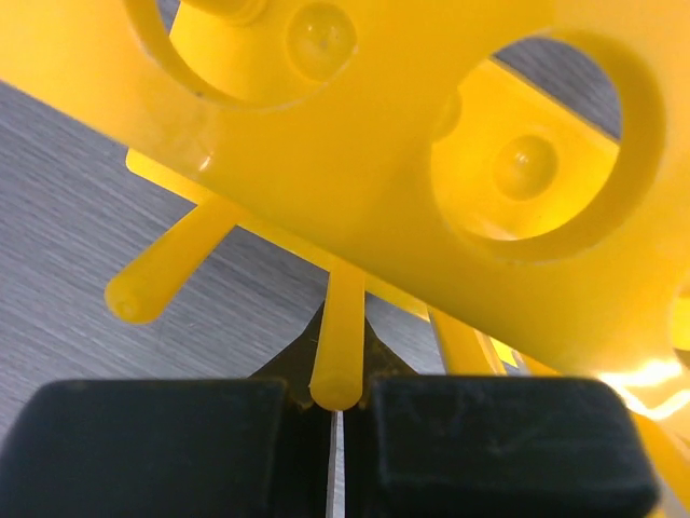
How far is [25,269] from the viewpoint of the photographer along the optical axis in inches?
5.88

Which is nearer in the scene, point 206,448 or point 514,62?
point 206,448

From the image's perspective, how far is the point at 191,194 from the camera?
127mm

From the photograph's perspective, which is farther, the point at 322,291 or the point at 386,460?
the point at 322,291

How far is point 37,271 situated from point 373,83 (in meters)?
0.152

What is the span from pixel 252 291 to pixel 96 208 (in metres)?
0.058

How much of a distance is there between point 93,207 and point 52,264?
0.029 m

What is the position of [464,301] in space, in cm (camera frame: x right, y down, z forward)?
(1.8, 0.6, 6.5)

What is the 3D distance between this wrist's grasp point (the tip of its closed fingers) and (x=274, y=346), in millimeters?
30

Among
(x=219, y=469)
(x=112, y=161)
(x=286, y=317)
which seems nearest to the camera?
(x=219, y=469)

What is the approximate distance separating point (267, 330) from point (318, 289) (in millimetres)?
26

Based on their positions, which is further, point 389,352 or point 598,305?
point 389,352

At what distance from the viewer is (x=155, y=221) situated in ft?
0.460

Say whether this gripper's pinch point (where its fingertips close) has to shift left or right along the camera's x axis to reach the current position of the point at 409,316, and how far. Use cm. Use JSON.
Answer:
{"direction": "right", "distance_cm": 2.5}

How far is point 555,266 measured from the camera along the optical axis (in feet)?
0.204

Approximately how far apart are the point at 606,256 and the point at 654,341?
1.9 centimetres

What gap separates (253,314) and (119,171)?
65 mm

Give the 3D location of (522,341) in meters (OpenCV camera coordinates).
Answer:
(0.029, 0.013, 0.069)

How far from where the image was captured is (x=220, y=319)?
0.509 feet

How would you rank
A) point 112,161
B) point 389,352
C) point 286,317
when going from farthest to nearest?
point 286,317
point 112,161
point 389,352

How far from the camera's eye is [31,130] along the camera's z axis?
0.129 m

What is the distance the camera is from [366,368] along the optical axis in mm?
87

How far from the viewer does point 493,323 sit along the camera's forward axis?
0.220ft

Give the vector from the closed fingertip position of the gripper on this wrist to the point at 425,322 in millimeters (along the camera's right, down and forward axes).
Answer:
(31, 5, 2)

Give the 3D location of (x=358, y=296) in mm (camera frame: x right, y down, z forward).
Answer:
(3, 9, 104)

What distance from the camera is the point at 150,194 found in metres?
0.137
